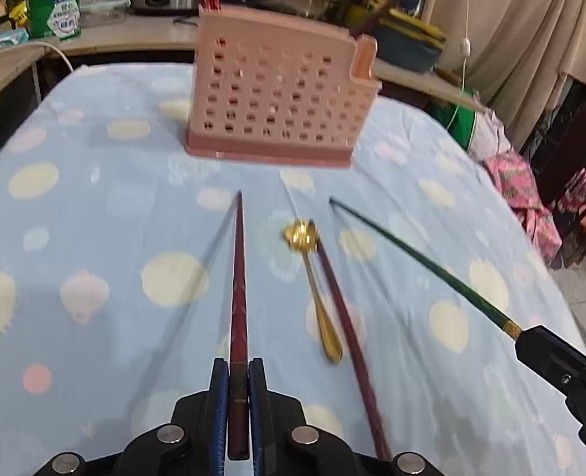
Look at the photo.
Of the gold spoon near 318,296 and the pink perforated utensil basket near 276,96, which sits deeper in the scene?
The pink perforated utensil basket is the farther one.
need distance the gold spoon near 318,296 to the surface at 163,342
About 11.4 centimeters, straight-line.
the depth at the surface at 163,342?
It's roughly 18.8 centimeters from the lens.
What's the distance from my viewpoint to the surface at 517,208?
88.5 centimeters, roughly.
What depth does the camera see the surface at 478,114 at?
Roughly 96.2 centimeters.
